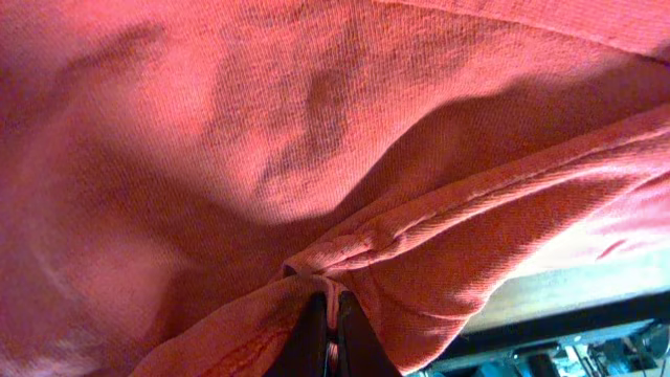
How far off is the shirt @ 263,137 from whoever took this picture? Round it.

10cm.

What distance separates the spot at 638,198 from the camera? Round it.

14cm.

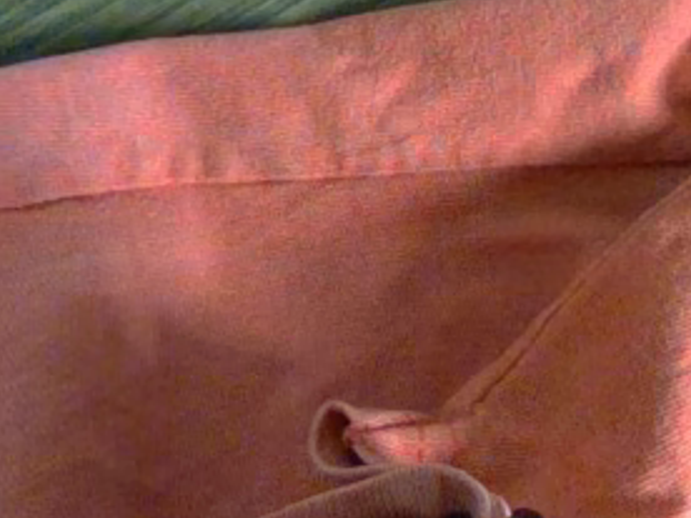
How far off is the spot at 476,351 from whoever took this picture? Round it.

18cm.

What distance separates the spot at 143,481 from the camera? Round it.

19cm.

